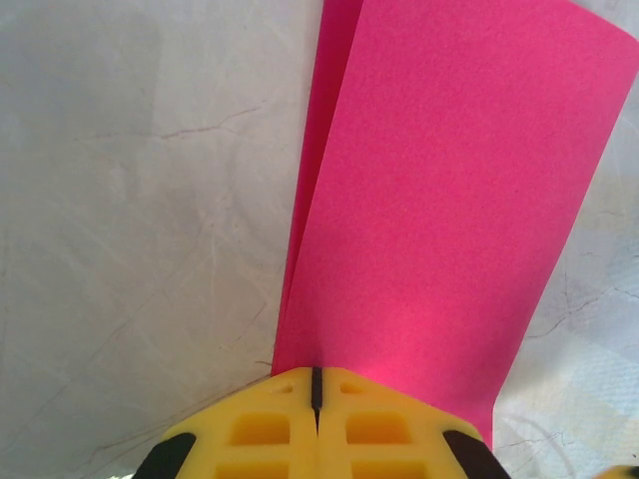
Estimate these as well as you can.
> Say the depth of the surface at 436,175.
The surface at 436,175 sits 3.6 in from the camera.
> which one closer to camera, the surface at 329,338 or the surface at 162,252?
Of the surface at 162,252 and the surface at 329,338, the one nearer the lens is the surface at 162,252.
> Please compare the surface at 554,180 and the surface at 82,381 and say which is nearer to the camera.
Weighing the surface at 554,180 against the surface at 82,381 for camera distance, the nearer is the surface at 82,381.
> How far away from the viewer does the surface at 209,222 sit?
In this image, the depth of the surface at 209,222 is roughly 2.7 in.
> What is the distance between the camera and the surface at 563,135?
The surface at 563,135 is at a depth of 4.5 in.
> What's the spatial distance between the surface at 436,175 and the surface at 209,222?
Taking depth into account, the surface at 436,175 and the surface at 209,222 are 2.1 in apart.
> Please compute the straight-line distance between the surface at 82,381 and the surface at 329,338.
The real-world distance between the surface at 82,381 and the surface at 329,338 is approximately 2.0 in.
